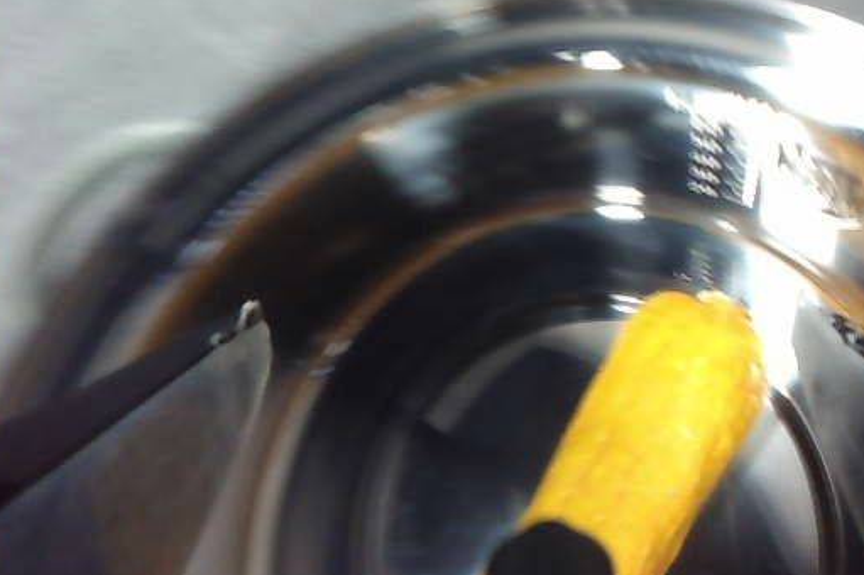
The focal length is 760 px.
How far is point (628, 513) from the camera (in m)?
0.176
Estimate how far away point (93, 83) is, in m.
0.389
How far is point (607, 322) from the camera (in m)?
0.229
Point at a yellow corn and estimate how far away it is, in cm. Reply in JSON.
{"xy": [660, 437], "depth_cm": 18.2}
